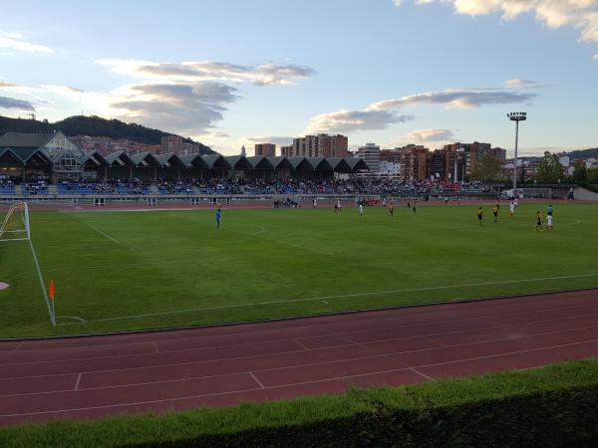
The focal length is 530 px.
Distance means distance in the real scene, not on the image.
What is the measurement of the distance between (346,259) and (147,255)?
1053cm

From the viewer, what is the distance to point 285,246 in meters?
31.9

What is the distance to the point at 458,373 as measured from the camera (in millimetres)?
11398

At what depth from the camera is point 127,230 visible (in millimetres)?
40812

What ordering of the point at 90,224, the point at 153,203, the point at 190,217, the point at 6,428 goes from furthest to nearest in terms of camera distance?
1. the point at 153,203
2. the point at 190,217
3. the point at 90,224
4. the point at 6,428

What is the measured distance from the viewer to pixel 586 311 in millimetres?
16562

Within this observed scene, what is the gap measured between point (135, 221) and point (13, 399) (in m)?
40.2

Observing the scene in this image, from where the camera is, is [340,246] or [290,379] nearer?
[290,379]

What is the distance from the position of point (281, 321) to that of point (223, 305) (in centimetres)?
287

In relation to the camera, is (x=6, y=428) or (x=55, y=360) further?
(x=55, y=360)

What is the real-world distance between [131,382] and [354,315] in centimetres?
742

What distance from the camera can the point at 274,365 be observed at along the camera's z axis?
38.7 feet

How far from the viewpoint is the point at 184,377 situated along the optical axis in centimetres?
1105

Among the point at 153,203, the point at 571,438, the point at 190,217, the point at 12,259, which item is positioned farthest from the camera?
the point at 153,203

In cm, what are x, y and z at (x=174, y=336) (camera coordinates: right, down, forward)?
(-325, 297, 1398)

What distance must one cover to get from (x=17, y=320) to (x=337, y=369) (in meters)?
9.86

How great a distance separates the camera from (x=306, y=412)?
22.9ft

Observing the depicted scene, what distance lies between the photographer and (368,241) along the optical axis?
1347 inches

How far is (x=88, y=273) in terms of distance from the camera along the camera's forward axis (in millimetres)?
23047

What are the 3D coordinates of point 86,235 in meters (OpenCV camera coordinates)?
(-14.88, 0.80, 37.28)

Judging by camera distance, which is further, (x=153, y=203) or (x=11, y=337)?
(x=153, y=203)

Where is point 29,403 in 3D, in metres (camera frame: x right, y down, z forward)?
(-4.92, 3.28, 9.73)

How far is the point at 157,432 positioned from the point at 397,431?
308 cm
